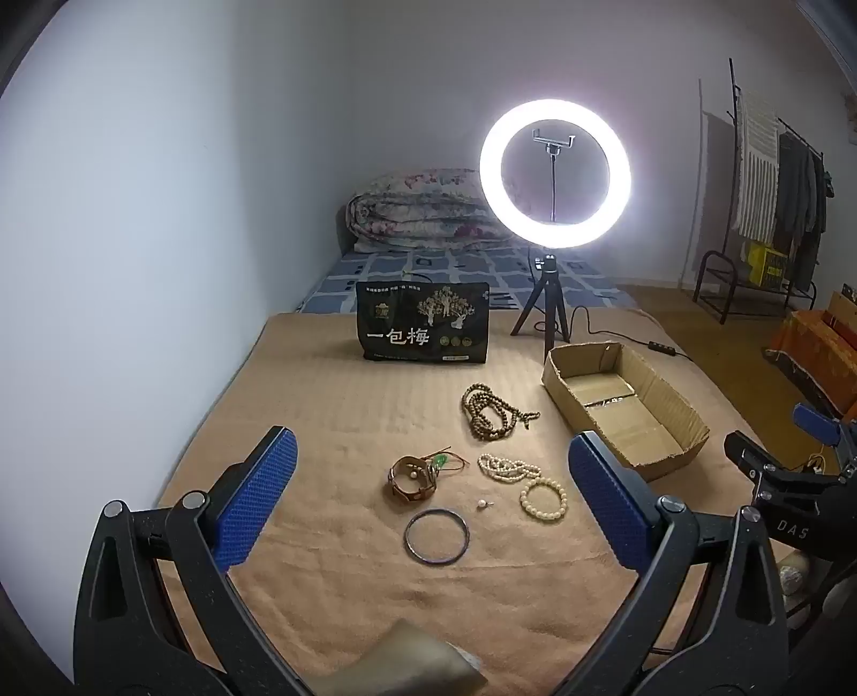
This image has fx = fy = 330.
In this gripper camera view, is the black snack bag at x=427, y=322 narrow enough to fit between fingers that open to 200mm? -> Yes
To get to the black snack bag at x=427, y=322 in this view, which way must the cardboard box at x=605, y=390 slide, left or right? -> Left
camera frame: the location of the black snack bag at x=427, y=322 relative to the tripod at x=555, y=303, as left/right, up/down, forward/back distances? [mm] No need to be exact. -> Left: 232mm / down: 36mm / forward: 8mm
